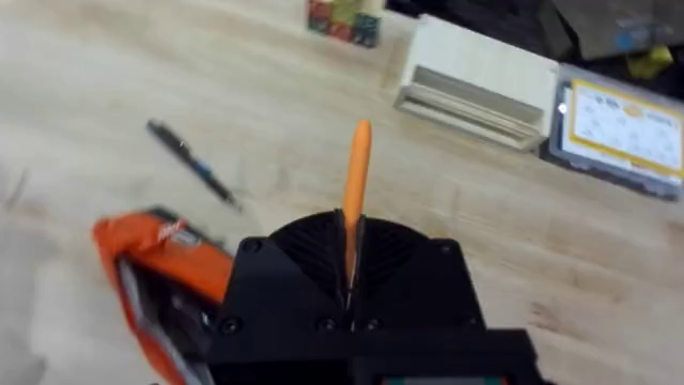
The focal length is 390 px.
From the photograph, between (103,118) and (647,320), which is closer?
(103,118)

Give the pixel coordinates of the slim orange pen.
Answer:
[356,193]

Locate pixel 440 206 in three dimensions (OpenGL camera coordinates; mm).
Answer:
(113, -24, -471)

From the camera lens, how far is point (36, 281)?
0.376 meters

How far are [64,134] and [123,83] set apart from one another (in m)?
0.084

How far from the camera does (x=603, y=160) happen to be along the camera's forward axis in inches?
19.06

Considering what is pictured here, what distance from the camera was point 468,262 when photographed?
456 millimetres

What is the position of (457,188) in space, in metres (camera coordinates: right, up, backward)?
(0.137, -0.002, -0.482)

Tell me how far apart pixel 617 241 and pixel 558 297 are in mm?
119

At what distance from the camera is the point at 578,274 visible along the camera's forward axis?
1.561 feet

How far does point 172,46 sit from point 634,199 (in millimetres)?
629

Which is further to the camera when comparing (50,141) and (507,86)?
(507,86)

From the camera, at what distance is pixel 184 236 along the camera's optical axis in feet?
1.105

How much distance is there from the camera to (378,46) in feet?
1.732

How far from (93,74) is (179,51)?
0.098 meters

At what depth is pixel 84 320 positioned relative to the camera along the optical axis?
374 millimetres

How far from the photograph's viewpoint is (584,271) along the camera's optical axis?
0.478 meters

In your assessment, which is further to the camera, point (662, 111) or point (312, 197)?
point (662, 111)
